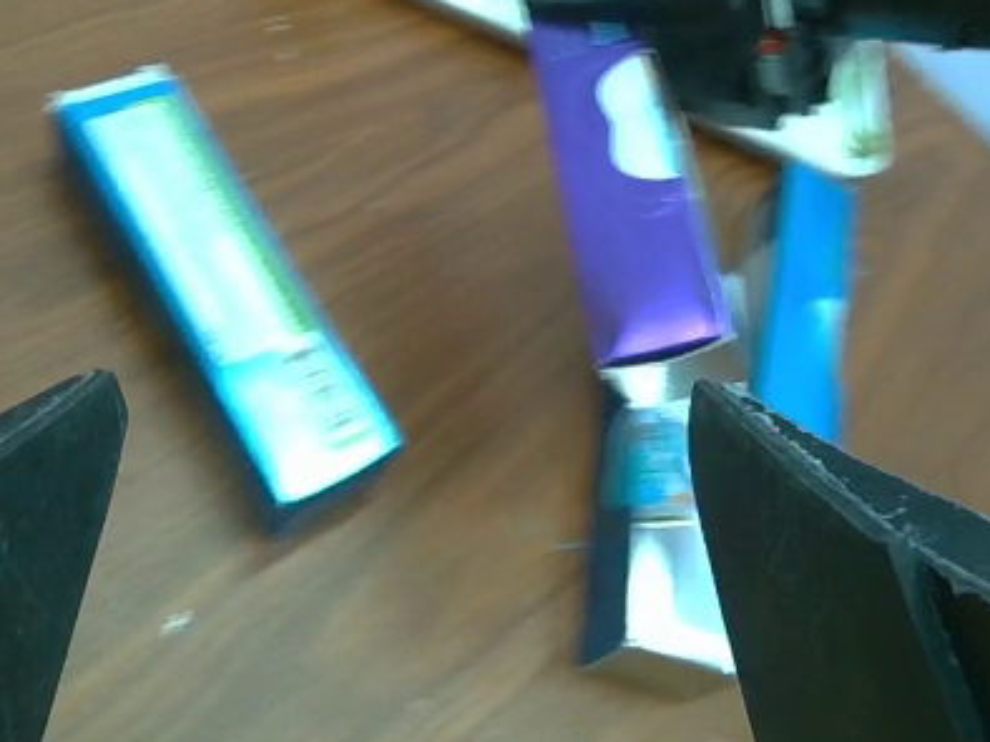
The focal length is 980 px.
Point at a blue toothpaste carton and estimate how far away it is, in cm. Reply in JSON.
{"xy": [315, 431], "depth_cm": 34.5}
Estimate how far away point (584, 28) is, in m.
0.340
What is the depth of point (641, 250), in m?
0.301
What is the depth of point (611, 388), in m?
0.438
